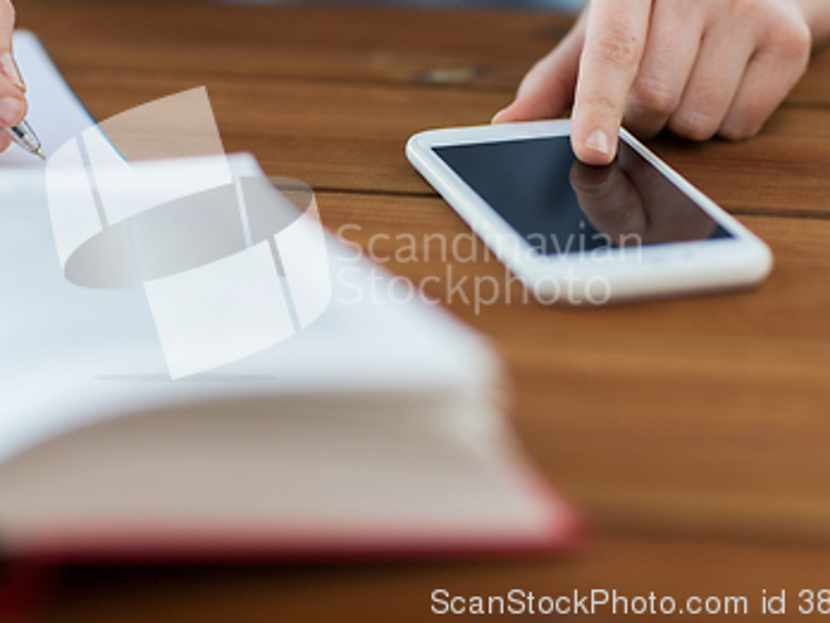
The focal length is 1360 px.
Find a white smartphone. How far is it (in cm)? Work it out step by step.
Pixel: (585, 216)
Edges: (409, 153), (766, 273)
Apparent span = sqrt((766 - 409)**2 + (273 - 153)**2) = 377 px
Real span ~ 10.3 cm
Depth = focal length * real span / apparent span = 1360 * 10.3 / 377 = 37.2 cm
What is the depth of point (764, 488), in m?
0.28
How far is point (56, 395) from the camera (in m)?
0.29
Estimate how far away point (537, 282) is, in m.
0.35
